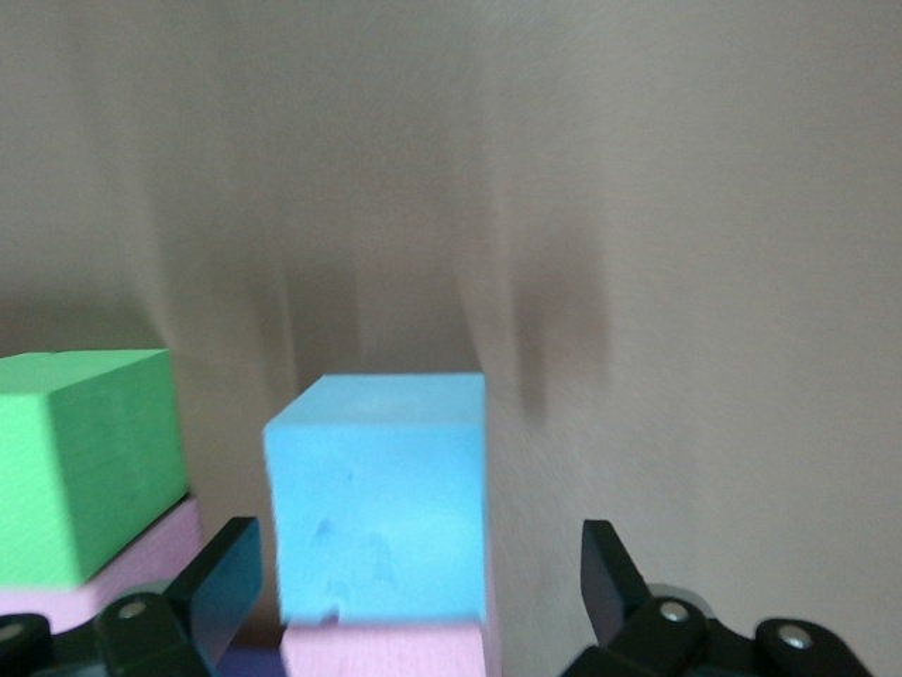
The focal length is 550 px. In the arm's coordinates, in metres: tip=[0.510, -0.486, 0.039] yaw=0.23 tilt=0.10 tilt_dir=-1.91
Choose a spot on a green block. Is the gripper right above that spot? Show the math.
Green block: at (92, 464)
Going straight down, the gripper lands at: (421, 551)
Error right in the image ≈ -0.103 m
Error up in the image ≈ 0.026 m
Image right, in the arm's axes = (cos(yaw), sin(yaw)) = (cos(0.23), sin(0.23)) = (0.974, 0.228)
Image up, in the arm's axes = (-sin(yaw), cos(yaw)) = (-0.228, 0.974)
Move = error right × image right + error up × image up = -0.103 × (0.974, 0.228) + 0.026 × (-0.228, 0.974) = (-0.106, 0.002) m
New position = tip + move = (0.510, -0.486) + (-0.106, 0.002) = (0.404, -0.484) m
Distance to move = √((-0.106)² + 0.002²) = 0.106 m
Lined up (within 0.02 m)? 0.106 ≥ 0.02, so no
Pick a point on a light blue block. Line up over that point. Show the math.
Light blue block: at (374, 457)
Going straight down, the gripper lands at: (421, 551)
Error right in the image ≈ -0.007 m
Error up in the image ≈ 0.041 m
Image right, in the arm's axes = (cos(yaw), sin(yaw)) = (cos(0.23), sin(0.23)) = (0.974, 0.228)
Image up, in the arm's axes = (-sin(yaw), cos(yaw)) = (-0.228, 0.974)
Move = error right × image right + error up × image up = -0.007 × (0.974, 0.228) + 0.041 × (-0.228, 0.974) = (-0.016, 0.038) m
New position = tip + move = (0.510, -0.486) + (-0.016, 0.038) = (0.494, -0.448) m
Distance to move = √((-0.016)² + 0.038²) = 0.041 m
Lined up before moving (within 0.02 m)? 0.041 ≥ 0.02, so no
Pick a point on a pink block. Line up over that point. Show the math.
Pink block: at (155, 557)
Going straight down, the gripper lands at: (421, 551)
Error right in the image ≈ -0.098 m
Error up in the image ≈ -0.017 m
Image right, in the arm's axes = (cos(yaw), sin(yaw)) = (cos(0.23), sin(0.23)) = (0.974, 0.228)
Image up, in the arm's axes = (-sin(yaw), cos(yaw)) = (-0.228, 0.974)
Move = error right × image right + error up × image up = -0.098 × (0.974, 0.228) + (-0.017) × (-0.228, 0.974) = (-0.092, -0.039) m
New position = tip + move = (0.510, -0.486) + (-0.092, -0.039) = (0.418, -0.525) m
Distance to move = √((-0.092)² + (-0.039)²) = 0.100 m
Lined up before moving (within 0.02 m)? 0.100 ≥ 0.02, so no
